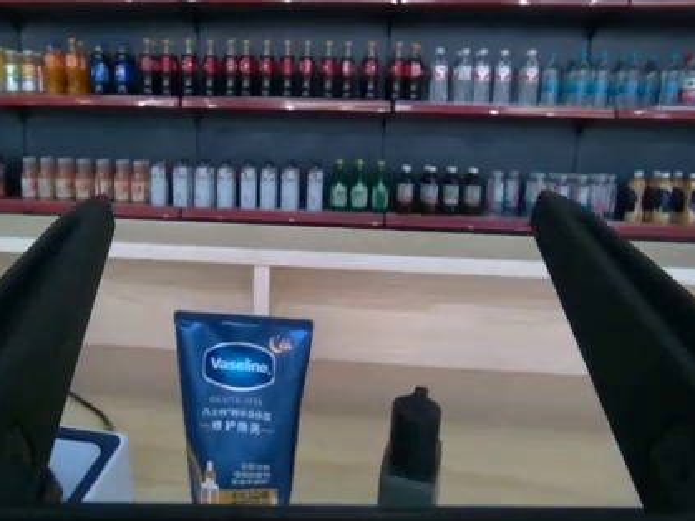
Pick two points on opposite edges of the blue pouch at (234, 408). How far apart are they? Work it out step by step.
Actual span ≈ 6.8 cm
Edge pixels: (183, 408), (299, 408)
Apparent span = 299 - 183 = 116 px
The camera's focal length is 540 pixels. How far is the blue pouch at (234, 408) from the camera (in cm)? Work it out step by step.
Distance = focal length * actual span / apparent span = 540 * 6.8 / 116 = 31.7 cm
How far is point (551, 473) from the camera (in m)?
0.497
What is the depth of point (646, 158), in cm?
195.3
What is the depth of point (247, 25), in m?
2.011
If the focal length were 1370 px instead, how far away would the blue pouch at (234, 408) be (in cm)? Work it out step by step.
Distance = focal length * actual span / apparent span = 1370 * 6.8 / 116 = 80.3 cm
